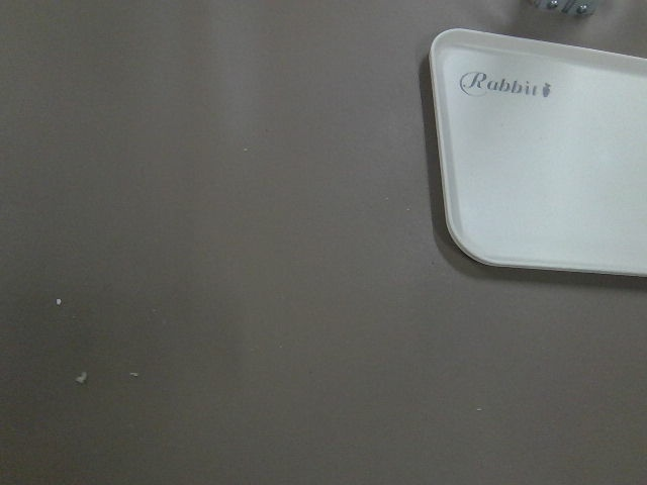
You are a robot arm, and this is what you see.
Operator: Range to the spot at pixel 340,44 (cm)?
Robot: Approximately 40.2 centimetres
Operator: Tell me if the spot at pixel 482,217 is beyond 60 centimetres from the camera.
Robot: No
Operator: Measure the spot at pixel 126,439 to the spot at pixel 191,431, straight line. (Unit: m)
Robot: Approximately 0.035 metres
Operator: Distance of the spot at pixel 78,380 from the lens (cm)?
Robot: Approximately 26.9 centimetres
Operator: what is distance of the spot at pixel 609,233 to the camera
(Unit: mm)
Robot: Approximately 368 millimetres
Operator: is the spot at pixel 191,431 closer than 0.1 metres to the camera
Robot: No
